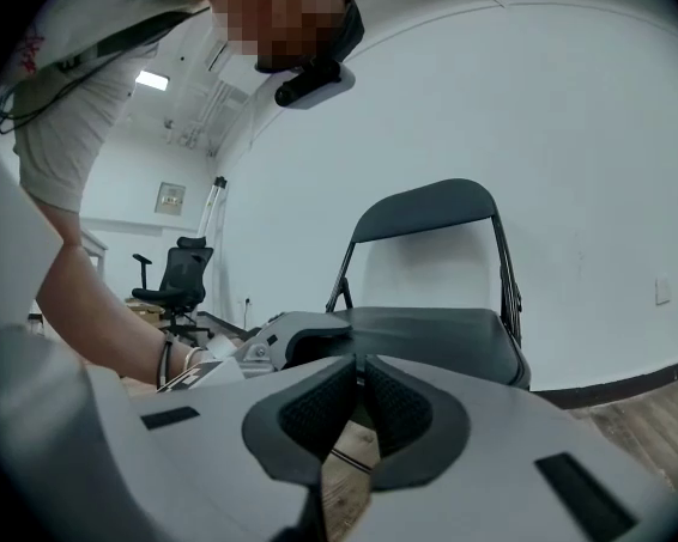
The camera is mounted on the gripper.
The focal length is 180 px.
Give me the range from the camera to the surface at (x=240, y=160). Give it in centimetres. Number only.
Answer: 174.5
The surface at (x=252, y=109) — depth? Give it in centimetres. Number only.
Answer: 173.1
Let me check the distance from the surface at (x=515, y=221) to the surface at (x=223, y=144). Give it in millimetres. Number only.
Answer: 3700
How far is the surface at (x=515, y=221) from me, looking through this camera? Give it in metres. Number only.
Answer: 0.383
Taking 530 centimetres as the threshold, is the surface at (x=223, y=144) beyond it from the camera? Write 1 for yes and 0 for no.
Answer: 0
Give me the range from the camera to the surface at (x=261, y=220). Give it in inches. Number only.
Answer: 51.1
